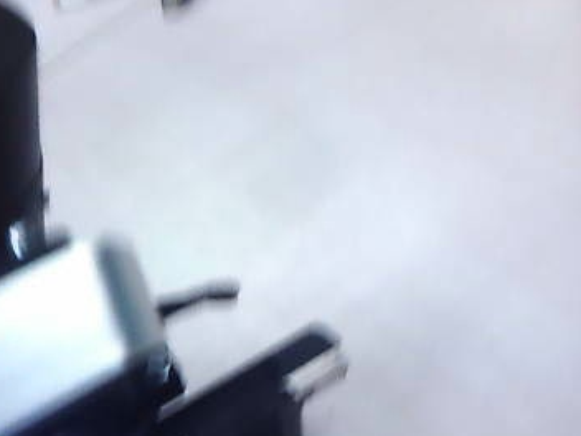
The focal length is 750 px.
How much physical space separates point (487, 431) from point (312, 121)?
7.27 inches

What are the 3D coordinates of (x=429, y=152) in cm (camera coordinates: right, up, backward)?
(6.1, 2.8, -34.4)

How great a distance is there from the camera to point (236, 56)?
438 mm

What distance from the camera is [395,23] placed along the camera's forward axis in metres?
0.42

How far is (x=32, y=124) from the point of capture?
186 millimetres

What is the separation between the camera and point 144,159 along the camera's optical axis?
39.8 centimetres

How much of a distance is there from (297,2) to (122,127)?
0.420 ft

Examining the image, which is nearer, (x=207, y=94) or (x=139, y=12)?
(x=207, y=94)

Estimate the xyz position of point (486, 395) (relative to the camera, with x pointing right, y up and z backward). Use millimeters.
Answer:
(66, -61, -259)

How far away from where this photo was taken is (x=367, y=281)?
30.4 centimetres

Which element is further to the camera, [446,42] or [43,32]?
[43,32]

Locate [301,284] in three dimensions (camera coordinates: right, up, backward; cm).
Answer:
(0.5, -2.8, -31.2)

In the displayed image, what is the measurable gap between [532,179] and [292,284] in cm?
10.6

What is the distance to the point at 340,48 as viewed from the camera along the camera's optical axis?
0.41 meters

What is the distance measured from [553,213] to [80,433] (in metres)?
0.20

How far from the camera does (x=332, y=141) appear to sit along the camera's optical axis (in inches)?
14.45

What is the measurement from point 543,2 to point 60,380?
0.35 metres

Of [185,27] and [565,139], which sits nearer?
[565,139]

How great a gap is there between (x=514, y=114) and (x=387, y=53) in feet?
0.27

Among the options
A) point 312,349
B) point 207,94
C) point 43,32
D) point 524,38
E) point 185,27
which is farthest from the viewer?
point 43,32

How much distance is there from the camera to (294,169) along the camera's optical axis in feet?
1.18

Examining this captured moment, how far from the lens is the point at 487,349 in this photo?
0.27 metres

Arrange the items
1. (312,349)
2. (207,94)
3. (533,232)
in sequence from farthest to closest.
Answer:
(207,94) > (533,232) > (312,349)
